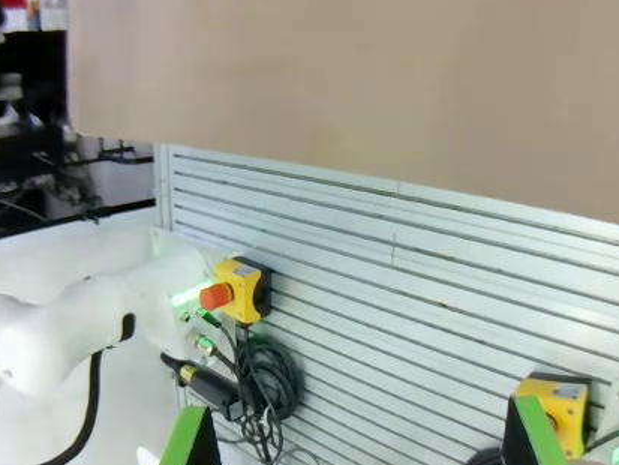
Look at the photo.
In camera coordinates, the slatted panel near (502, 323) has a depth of 0.580m.
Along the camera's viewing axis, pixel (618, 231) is 0.471m out.
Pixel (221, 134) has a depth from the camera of 0.622m.
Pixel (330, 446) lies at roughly 0.823m from the camera.
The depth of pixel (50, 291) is 1.061m.
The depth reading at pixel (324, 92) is 0.508m.
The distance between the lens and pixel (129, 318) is 0.818m.
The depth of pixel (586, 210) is 0.365m.
